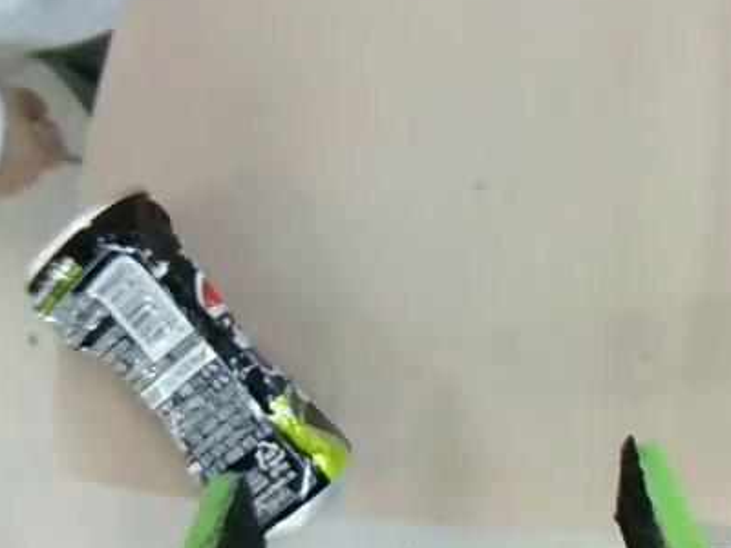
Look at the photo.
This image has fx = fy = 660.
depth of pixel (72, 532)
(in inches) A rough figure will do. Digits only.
42
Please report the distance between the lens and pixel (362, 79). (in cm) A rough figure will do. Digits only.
24
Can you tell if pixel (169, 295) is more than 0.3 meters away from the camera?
No
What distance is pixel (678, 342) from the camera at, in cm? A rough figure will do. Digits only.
25
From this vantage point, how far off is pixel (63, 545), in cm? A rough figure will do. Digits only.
106
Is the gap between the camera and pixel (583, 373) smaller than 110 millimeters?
No
